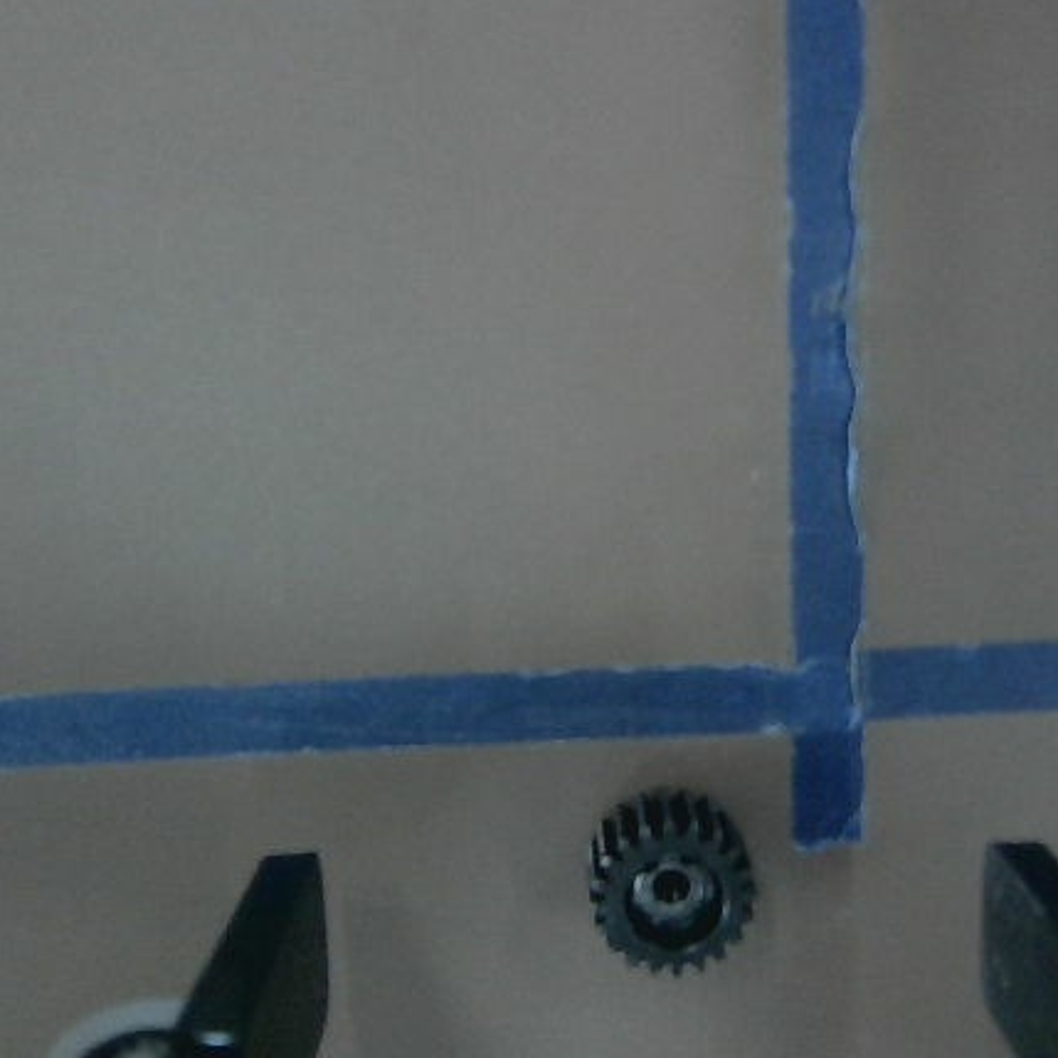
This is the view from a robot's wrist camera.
The gear at 674,886: how wide?
[a] 1.0 centimeters
[b] 2.2 centimeters
[b]
